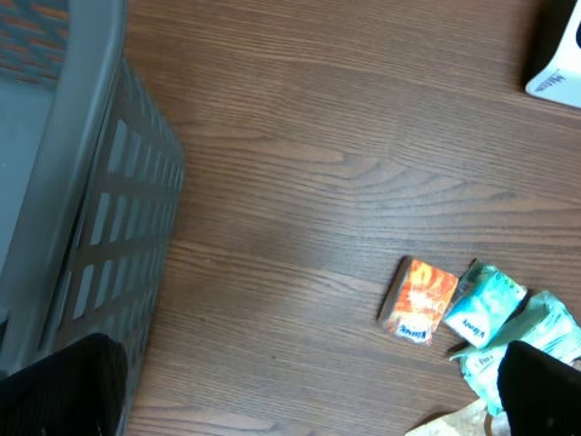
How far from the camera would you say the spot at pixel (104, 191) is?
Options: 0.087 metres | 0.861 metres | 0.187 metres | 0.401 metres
0.187 metres
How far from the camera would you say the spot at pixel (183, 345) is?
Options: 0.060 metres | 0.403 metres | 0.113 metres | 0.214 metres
0.403 metres
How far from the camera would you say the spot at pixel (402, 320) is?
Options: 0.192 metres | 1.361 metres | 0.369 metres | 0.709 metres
0.369 metres
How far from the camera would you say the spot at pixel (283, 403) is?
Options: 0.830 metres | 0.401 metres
0.401 metres
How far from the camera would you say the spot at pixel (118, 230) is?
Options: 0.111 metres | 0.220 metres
0.220 metres
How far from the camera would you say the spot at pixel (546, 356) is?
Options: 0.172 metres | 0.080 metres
0.080 metres
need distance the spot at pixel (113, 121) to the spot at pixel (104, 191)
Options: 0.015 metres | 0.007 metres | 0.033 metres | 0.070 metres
0.033 metres
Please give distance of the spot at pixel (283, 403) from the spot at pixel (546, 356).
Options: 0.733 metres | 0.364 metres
0.364 metres
